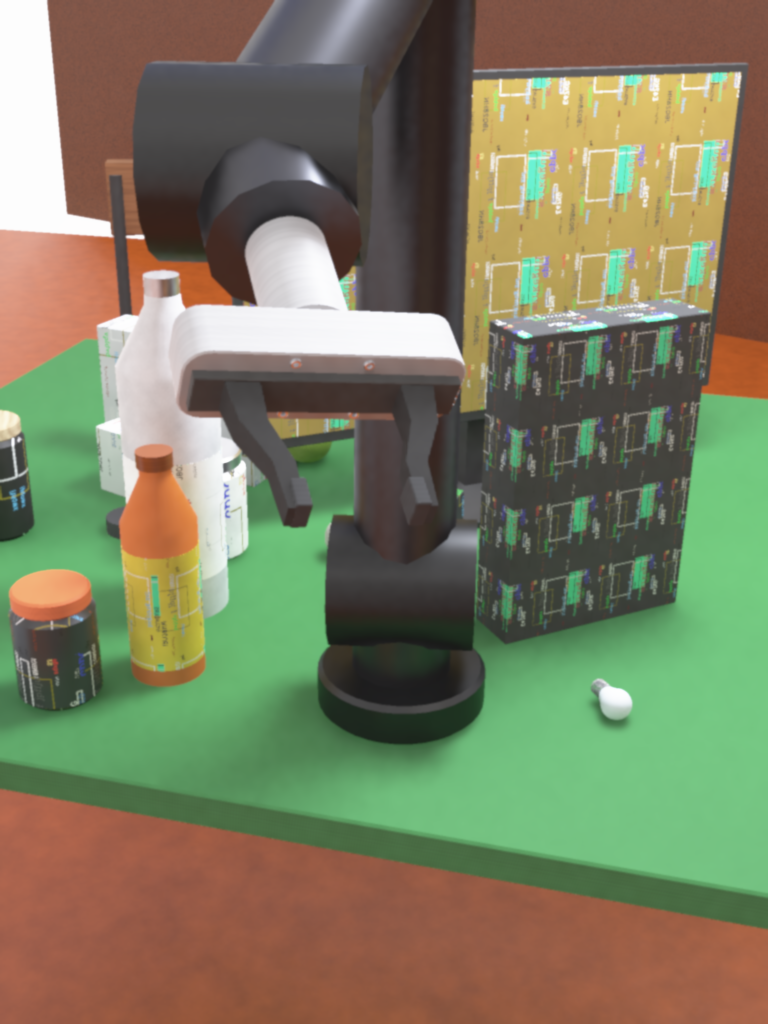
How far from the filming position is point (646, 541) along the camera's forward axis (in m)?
1.122

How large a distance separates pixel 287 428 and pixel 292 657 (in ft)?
0.949

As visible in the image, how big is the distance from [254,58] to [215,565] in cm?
55.9

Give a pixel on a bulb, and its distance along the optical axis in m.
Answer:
(612,700), 0.975 m

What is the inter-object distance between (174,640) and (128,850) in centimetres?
99.5

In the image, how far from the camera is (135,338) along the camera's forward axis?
3.406 feet

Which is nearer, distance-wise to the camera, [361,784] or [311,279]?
[311,279]

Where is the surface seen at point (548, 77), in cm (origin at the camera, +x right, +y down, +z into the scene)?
(16.6, -43.8, 123.6)

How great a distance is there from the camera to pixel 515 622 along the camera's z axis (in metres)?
1.089

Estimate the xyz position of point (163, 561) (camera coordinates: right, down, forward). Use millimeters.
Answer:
(-176, 39, 978)

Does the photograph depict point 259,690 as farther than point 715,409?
No

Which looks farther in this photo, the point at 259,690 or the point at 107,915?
the point at 107,915

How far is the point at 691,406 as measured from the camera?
1.084 m

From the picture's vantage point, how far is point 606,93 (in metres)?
1.270

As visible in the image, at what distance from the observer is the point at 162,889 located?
5.934ft

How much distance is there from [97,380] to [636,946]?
3.620 ft

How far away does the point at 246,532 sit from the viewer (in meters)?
1.249

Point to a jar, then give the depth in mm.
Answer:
(55, 640), 958 mm

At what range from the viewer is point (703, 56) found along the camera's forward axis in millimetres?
4246
